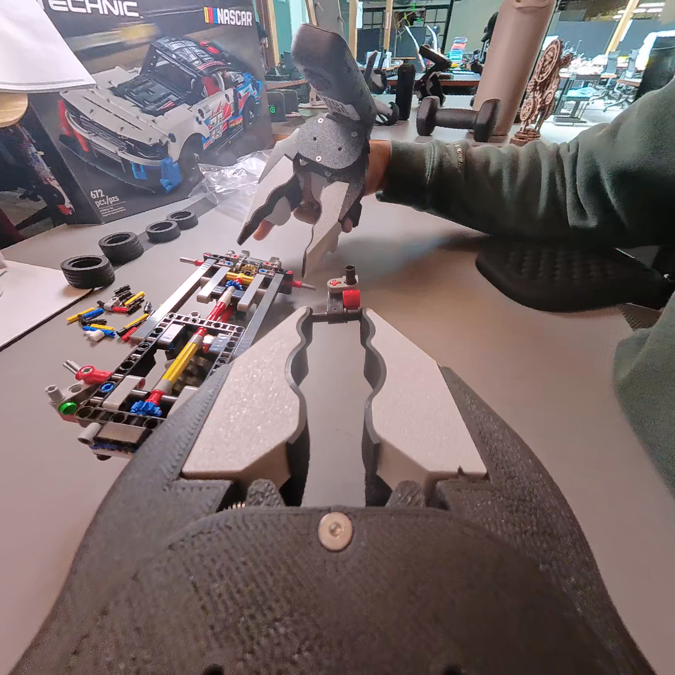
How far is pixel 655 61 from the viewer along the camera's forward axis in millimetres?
2078

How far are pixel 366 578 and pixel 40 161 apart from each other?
0.606 meters

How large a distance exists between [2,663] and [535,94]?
0.842m

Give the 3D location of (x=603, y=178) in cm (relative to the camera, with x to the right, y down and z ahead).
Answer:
(27.0, -16.2, 28.7)

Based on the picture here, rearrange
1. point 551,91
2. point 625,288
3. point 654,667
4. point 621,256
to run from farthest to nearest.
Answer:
point 551,91, point 621,256, point 625,288, point 654,667

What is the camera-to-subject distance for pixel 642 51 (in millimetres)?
3737

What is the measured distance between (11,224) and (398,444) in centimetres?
270.7

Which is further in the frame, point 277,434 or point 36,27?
point 36,27

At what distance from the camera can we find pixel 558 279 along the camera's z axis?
29.2 centimetres

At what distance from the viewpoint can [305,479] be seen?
6.83 inches

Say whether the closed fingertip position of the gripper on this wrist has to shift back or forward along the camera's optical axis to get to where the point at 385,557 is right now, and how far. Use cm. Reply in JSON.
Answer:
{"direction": "back", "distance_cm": 10.6}

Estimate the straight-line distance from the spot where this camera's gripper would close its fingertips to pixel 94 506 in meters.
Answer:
0.180

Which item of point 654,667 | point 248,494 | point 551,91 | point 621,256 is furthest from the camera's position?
point 551,91

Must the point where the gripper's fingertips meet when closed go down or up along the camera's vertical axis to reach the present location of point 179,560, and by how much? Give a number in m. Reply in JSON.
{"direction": "down", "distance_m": 0.051}

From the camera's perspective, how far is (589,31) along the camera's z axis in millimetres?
4096

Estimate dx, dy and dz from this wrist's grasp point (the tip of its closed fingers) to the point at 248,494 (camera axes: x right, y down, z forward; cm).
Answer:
(-1.8, 4.7, -9.4)

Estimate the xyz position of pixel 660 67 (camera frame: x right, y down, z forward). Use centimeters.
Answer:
(233.4, -194.8, 204.5)

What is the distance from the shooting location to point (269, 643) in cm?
3.9

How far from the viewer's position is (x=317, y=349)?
25.2 cm

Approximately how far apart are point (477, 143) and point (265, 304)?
582mm

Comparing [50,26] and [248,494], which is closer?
[248,494]

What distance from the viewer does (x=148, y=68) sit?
0.412m

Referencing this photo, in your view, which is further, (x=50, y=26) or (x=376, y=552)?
(x=50, y=26)

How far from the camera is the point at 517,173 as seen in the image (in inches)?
12.68

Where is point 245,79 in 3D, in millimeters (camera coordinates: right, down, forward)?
(-170, -477, 524)

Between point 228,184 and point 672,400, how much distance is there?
592mm

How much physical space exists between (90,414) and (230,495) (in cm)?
12.5
